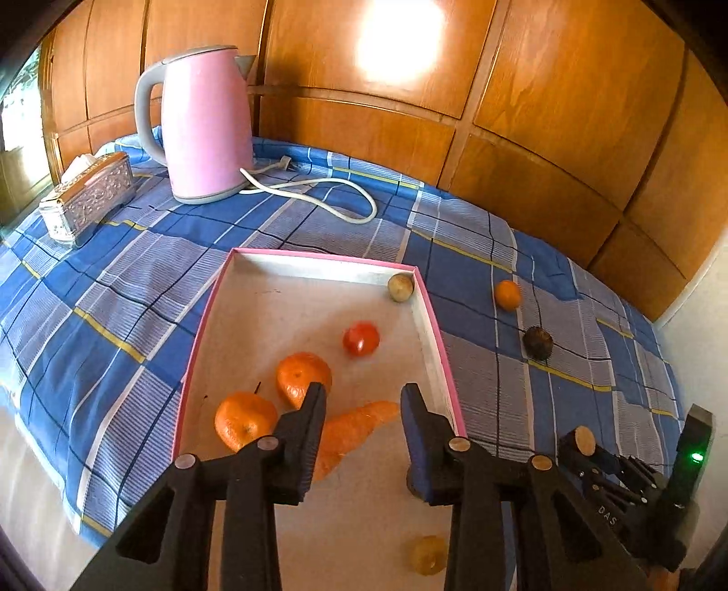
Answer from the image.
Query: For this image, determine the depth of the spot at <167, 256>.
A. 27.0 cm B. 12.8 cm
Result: A
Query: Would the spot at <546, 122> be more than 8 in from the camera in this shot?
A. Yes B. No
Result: A
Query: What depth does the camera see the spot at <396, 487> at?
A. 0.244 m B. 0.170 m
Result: B
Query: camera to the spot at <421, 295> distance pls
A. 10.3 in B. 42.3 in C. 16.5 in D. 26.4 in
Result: A
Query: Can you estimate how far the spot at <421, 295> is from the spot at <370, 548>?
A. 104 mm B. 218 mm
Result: B
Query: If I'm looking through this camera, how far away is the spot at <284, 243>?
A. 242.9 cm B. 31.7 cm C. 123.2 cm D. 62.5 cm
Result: B
